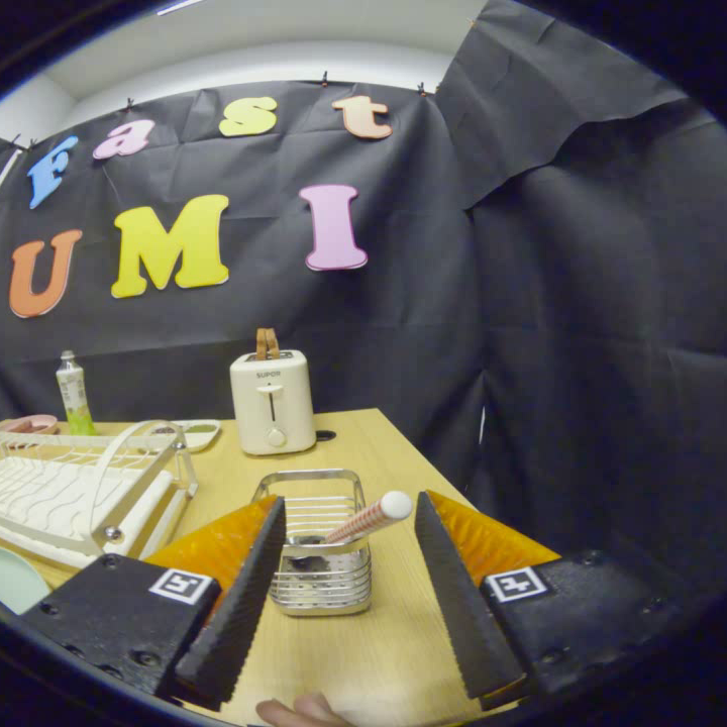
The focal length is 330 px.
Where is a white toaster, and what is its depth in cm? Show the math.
Pixel: (270, 382)
Edge pixels: (235, 407), (310, 398)
Size in the image = sqrt((310 - 235)**2 + (407 - 398)**2) = 76 px
True size ~ 11.6 cm
Depth = focal length * true size / size in the image = 330 * 11.6 / 76 = 50.4 cm
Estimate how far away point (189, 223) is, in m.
0.718
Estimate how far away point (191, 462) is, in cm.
35.8
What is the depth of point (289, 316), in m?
0.798
